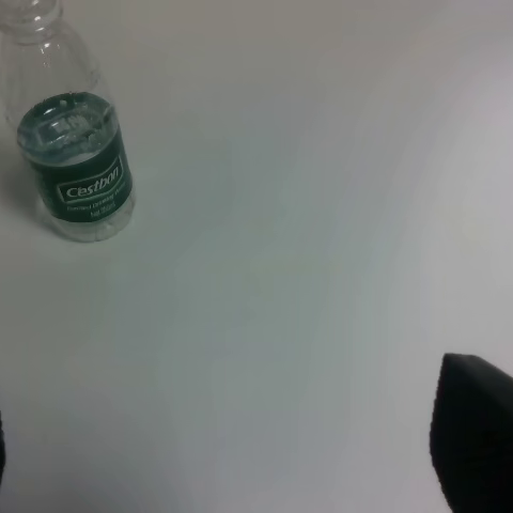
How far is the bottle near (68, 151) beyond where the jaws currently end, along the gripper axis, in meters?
0.232 m.
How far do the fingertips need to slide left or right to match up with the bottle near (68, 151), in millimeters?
Left: 73 mm.
